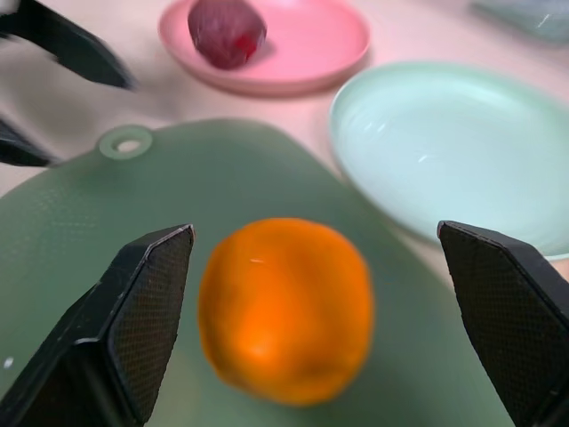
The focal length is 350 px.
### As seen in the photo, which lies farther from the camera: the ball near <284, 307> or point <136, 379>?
ball near <284, 307>

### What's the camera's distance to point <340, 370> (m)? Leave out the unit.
0.111

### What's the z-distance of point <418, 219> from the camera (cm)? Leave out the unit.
21.1

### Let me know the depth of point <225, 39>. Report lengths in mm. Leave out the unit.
282

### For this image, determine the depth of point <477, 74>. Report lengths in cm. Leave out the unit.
30.0

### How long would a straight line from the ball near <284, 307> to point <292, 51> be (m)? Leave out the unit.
0.289

